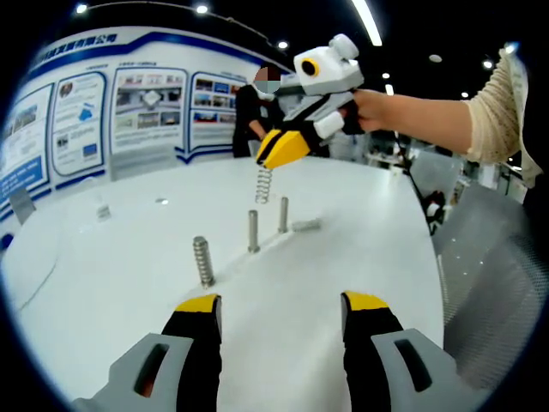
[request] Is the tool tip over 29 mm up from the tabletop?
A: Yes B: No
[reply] A
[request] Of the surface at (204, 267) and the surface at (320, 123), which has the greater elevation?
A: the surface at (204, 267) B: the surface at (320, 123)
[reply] B
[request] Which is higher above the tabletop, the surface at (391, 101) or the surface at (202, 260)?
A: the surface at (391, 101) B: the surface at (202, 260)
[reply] A
